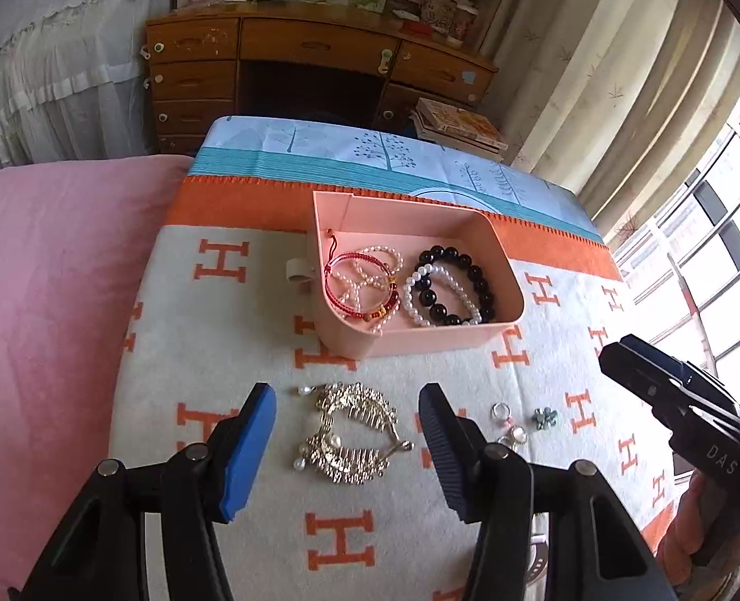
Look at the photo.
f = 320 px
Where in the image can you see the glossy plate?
not visible
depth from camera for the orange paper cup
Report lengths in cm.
orange paper cup not visible
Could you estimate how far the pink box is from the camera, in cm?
22.5 cm
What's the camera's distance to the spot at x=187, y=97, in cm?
83.2 cm
